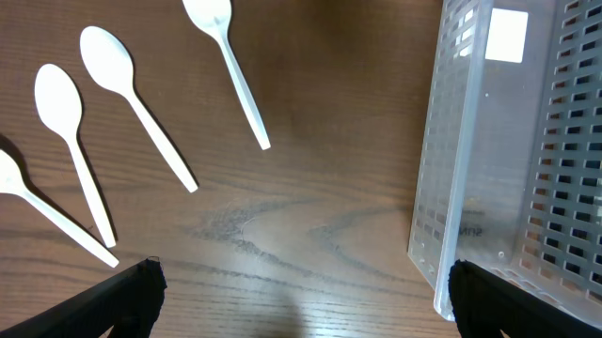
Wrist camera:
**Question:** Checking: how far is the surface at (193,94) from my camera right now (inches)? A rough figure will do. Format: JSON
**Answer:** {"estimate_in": 11}

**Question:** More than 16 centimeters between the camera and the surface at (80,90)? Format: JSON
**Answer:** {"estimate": true}

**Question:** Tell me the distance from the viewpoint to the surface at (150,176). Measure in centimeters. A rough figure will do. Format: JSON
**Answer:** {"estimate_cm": 27}

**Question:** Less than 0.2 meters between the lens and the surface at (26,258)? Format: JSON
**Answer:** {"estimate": false}

